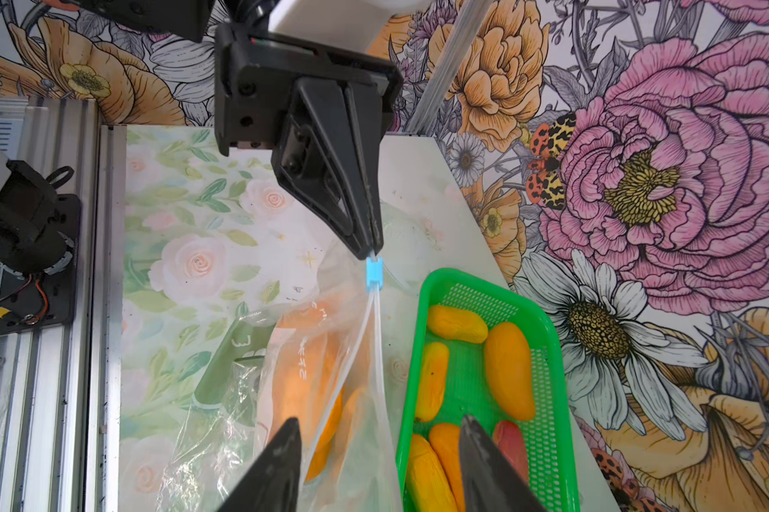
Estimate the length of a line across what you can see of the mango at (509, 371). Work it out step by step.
True size: about 7.4 cm
Opposite edges: (485, 373), (530, 370)
Apparent size = sqrt((530 - 485)^2 + (373 - 370)^2) = 45 px
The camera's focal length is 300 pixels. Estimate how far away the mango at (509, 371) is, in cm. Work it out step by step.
Depth = focal length * true size / apparent size = 300 * 7.4 / 45 = 49.3 cm
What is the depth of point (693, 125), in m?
0.392
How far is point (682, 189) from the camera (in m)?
0.407
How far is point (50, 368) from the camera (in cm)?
36.2
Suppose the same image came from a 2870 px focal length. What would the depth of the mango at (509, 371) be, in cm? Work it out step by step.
Depth = focal length * true size / apparent size = 2870 * 7.4 / 45 = 472.0 cm
